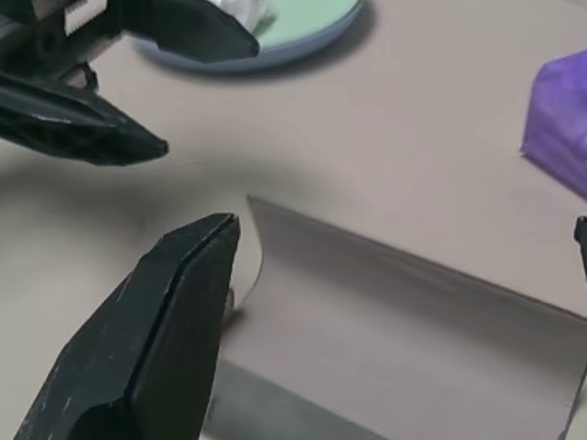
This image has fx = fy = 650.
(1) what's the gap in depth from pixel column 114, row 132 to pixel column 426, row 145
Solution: approximately 5.8 inches
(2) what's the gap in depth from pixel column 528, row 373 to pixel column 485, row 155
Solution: approximately 4.3 inches
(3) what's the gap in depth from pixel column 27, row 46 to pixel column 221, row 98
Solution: approximately 6.3 inches
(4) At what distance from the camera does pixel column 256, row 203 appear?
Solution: approximately 11.1 inches
